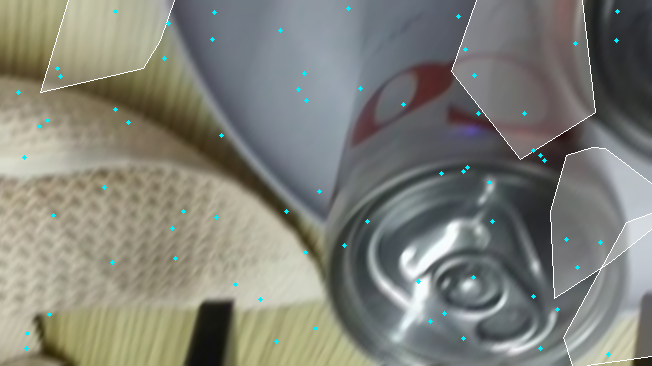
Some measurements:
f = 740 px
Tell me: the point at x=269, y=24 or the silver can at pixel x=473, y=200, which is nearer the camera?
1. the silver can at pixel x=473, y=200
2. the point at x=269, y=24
1

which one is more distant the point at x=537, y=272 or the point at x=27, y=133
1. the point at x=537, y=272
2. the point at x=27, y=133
2

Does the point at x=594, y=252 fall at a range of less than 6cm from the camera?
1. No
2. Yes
1

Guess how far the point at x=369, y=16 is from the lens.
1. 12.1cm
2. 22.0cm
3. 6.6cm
2

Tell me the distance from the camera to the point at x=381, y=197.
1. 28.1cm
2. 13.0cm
2

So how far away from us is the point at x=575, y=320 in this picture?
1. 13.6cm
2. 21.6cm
1

